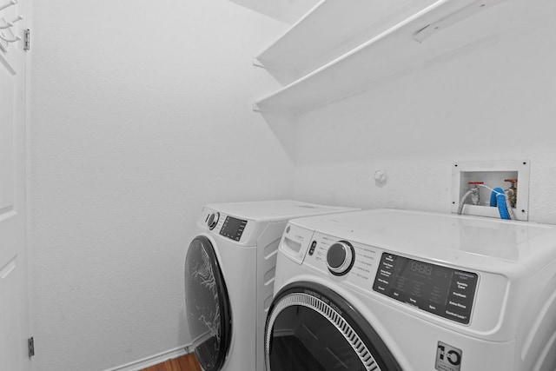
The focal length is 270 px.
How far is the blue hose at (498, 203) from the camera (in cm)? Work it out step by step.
Opposite edges: (495, 187), (502, 219)
Real size ~ 11.9 cm
Size in pixels = sqrt((502 - 495)**2 + (219 - 187)**2) = 33 px
Depth = focal length * real size / size in pixels = 270 * 11.9 / 33 = 97.4 cm
